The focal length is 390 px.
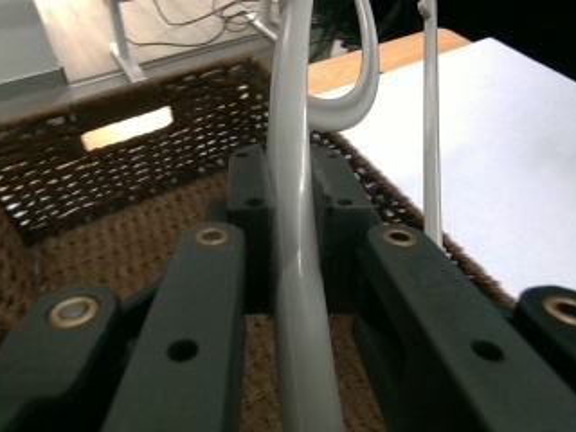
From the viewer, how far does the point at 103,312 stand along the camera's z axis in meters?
0.061

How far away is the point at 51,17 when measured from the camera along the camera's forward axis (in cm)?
189.7

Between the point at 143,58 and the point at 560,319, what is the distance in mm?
1989

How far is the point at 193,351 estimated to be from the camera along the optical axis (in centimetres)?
5.6

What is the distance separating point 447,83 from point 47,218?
0.567 m

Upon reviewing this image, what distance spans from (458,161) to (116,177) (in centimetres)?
39.2

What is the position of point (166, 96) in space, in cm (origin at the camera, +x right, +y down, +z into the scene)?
(-11.0, -10.8, 34.5)

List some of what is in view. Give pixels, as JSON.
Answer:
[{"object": "hanger", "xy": [297, 224]}]

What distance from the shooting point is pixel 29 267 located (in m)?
0.312

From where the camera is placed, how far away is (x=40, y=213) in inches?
13.61

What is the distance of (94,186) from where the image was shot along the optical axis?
0.361 meters

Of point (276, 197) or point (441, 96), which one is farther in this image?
point (441, 96)

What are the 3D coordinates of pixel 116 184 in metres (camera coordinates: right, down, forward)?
(-0.170, -0.031, 0.375)

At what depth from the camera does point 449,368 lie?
0.054 meters

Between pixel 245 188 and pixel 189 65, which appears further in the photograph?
pixel 189 65

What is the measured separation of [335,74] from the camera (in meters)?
0.624

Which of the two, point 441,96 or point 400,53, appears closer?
point 441,96

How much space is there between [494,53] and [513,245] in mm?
434
